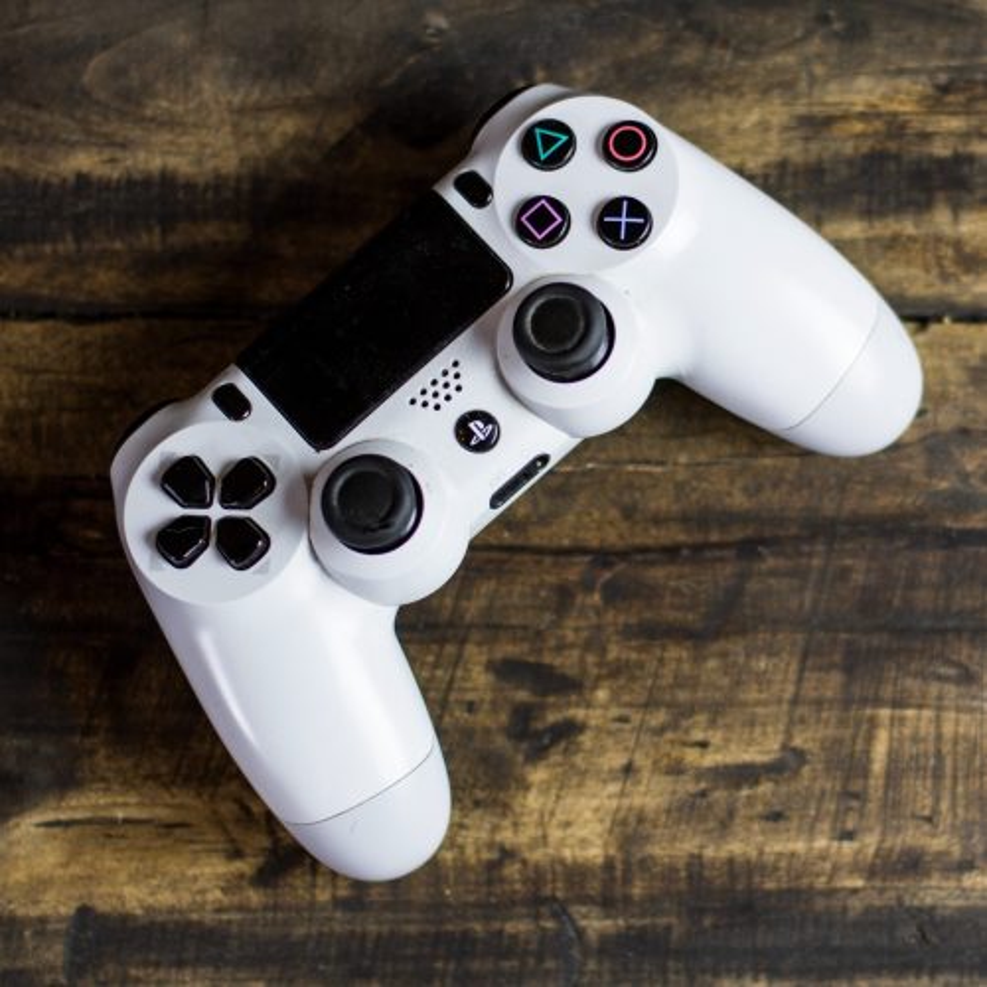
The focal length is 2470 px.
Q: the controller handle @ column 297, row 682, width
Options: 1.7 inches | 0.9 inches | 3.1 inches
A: 1.7 inches
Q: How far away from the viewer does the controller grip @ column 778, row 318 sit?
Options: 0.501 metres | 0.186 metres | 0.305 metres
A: 0.501 metres
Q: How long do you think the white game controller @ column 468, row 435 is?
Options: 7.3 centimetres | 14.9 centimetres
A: 14.9 centimetres
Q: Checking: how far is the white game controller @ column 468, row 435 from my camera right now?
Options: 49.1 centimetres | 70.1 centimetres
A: 49.1 centimetres
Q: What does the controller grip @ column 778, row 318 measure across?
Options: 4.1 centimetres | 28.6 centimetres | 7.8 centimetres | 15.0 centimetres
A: 4.1 centimetres
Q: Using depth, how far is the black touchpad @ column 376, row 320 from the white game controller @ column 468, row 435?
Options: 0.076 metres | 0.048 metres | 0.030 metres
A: 0.030 metres
